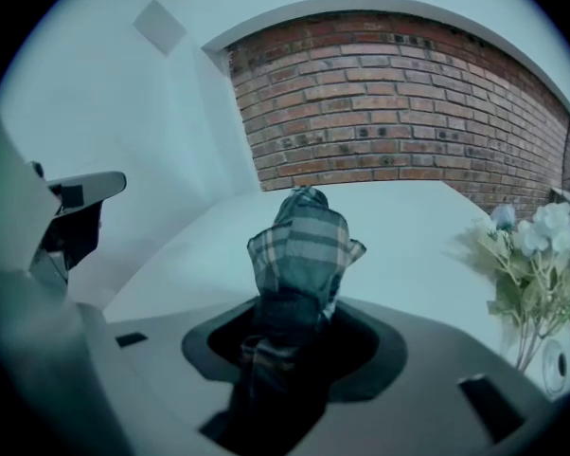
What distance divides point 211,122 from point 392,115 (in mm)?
708

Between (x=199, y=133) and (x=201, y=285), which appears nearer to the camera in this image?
(x=201, y=285)

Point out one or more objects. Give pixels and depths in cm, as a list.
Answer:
- umbrella (300, 245): 7.4 cm

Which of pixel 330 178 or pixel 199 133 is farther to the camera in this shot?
pixel 330 178

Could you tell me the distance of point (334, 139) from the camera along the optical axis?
0.520 metres

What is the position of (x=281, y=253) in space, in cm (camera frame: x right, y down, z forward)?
(-0.2, 1.4, 7.6)

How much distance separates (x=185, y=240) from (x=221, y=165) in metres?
0.320

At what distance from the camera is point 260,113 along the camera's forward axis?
0.530 metres

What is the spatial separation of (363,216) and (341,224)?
0.689 ft

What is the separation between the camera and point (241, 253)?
0.787 feet

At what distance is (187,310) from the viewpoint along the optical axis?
15.8cm

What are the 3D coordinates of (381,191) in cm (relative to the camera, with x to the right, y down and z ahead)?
(25.3, -9.8, 32.5)

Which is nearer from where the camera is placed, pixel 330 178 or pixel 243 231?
pixel 243 231

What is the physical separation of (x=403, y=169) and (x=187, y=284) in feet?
2.699

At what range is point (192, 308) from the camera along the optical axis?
0.529 feet

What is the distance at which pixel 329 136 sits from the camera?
1.701ft

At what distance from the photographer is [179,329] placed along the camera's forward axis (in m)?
0.129

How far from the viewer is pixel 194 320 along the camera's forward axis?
135 mm
